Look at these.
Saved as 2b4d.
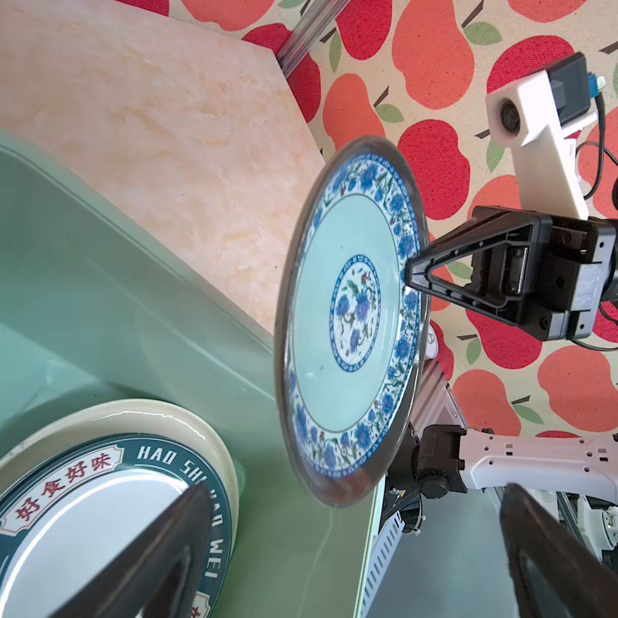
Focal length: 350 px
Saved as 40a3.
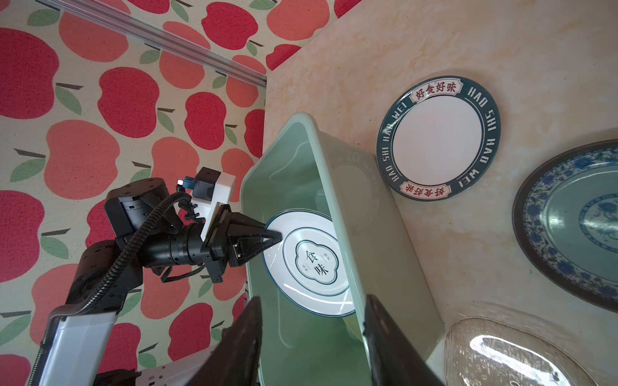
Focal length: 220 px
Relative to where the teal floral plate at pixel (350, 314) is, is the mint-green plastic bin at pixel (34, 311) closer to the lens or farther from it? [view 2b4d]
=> farther
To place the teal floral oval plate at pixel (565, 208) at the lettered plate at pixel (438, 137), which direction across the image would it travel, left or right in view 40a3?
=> left
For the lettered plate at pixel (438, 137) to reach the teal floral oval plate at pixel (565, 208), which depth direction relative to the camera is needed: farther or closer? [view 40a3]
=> closer
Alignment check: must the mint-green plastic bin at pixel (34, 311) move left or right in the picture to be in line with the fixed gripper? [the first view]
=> right
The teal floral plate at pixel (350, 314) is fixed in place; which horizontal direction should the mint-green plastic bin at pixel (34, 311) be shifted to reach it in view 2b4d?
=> right
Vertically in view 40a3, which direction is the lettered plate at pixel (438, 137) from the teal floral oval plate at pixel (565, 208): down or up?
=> up
